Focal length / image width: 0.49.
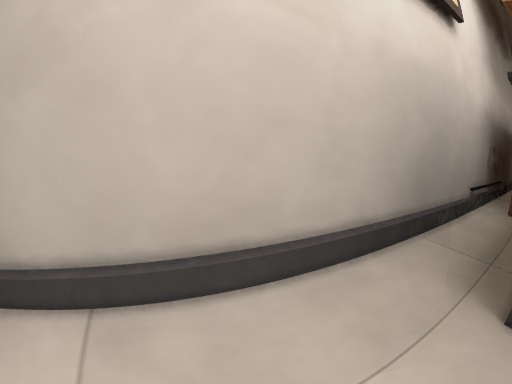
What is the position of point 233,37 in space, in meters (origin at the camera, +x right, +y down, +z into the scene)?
(-0.053, -0.367, 0.515)

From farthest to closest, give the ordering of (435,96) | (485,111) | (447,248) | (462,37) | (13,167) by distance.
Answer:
(485,111) → (462,37) → (435,96) → (447,248) → (13,167)

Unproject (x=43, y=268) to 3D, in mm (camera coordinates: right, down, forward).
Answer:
(-516, 186, 434)

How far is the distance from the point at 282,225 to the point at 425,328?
45.6 cm

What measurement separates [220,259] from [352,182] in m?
0.468

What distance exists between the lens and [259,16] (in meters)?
0.526

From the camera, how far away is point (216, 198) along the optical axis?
1.919 feet

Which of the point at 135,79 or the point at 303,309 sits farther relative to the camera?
the point at 303,309

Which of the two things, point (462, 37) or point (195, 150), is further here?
point (462, 37)

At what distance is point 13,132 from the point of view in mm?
354

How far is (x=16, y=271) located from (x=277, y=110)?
78.3cm

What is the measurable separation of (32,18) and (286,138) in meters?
0.718

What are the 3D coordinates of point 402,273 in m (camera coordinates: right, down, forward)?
(0.447, 0.249, 0.647)

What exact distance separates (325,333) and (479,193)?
6.224ft

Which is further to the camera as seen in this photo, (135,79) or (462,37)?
(462,37)

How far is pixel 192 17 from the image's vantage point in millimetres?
466

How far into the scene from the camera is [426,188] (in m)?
0.974

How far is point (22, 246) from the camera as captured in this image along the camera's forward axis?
40.3 cm

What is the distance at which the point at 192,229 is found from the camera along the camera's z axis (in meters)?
0.576

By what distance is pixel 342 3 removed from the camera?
2.001 feet

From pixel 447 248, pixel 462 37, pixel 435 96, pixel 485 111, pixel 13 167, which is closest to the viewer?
pixel 13 167

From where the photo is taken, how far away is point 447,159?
103.3 centimetres

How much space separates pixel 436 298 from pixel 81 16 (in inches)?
43.39
